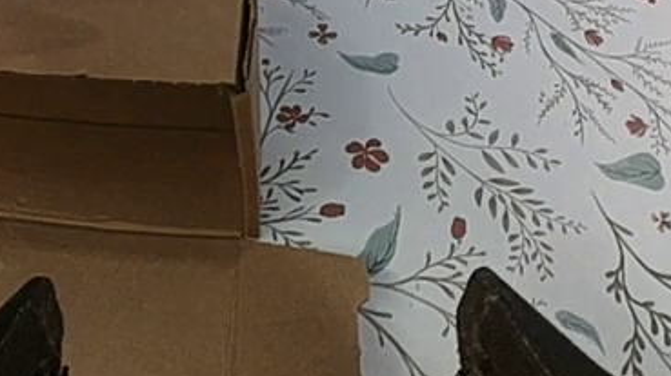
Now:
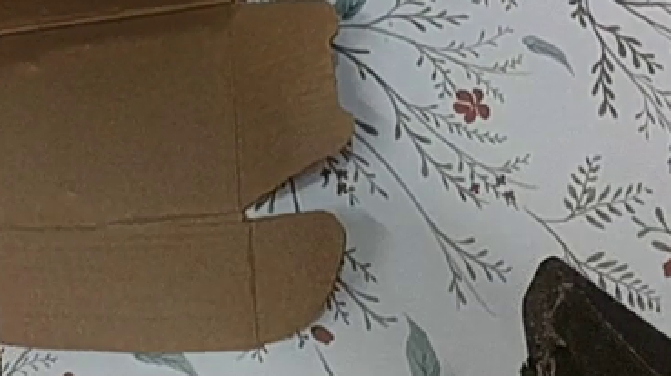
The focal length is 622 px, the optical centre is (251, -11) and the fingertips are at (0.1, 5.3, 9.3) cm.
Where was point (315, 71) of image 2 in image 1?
[337, 340]
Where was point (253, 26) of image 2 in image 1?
[266, 272]
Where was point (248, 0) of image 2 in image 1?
[260, 239]
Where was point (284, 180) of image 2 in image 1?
out of view
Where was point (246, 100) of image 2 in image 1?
[248, 356]
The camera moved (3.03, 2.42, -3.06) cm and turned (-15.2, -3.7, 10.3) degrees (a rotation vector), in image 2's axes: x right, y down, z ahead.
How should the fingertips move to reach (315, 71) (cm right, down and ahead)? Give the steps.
Match in image 1: (337, 340)
Lens distortion: too large to triangulate
Depth ≈ 22.6 cm
Right of the camera = (x − centre x) × depth / focal length = (315 − 251) × 22.6 / 622 = 2.3 cm
Down from the camera = (y − centre y) × depth / focal length = (71 − (-11)) × 22.6 / 622 = 3.0 cm
Offset = (right, down, depth) − fingertips = (2.3, 3.0, 22.6) − (0.1, 5.3, 9.3) = (2.2, -2.3, 13.3) cm
Between the fingers? no
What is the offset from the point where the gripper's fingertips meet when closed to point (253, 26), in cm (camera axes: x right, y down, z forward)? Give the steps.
Match in image 1: (266, 272)
Lens distortion: large, but it has little effect on this depth
Corrected for the turn = (266, 272) rotated by (15.2, 3.7, -10.3) degrees = (336, 82)
Disparity in x = 336 − 253 = 83 px
Pixels from centre = 336 − 251 = 85 px
Depth = (focal length × move right − pixels from centre × move ahead) / disparity = (622 × 3.03 − 85 × (-3.06)) / 83 = (1884.66 − (-260.1)) / 83 = 2144.76 / 83 = 25.8 cm
Right of the camera = (x − centre x) × depth / focal length = (253 − 251) × 25.8 / 622 = 0.1 cm
Down from the camera = (y − centre y) × depth / focal length = (26 − (-11)) × 25.8 / 622 = 1.5 cm
Offset = (right, down, depth) − fingertips = (0.1, 1.5, 25.8) − (0.1, 5.3, 9.3) = (0.0, -3.8, 16.5) cm
Between the fingers? no
